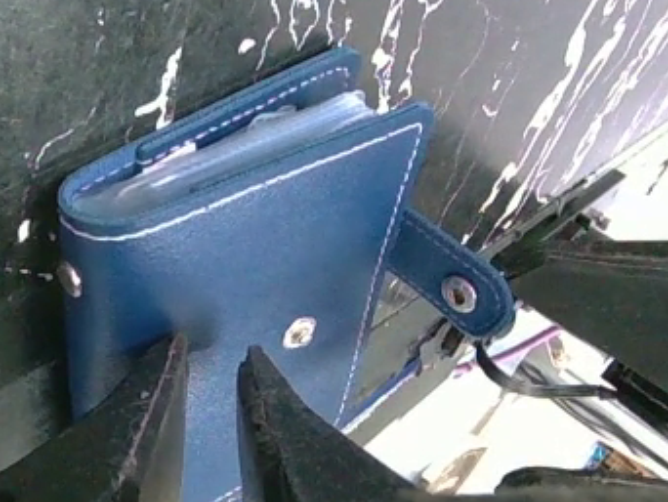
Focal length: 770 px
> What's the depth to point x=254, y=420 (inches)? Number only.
4.1
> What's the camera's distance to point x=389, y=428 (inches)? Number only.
18.3
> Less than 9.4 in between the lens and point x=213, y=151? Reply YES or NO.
YES
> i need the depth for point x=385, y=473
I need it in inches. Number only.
3.4
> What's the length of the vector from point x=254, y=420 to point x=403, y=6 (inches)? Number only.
4.2
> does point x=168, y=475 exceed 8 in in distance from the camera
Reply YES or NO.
NO
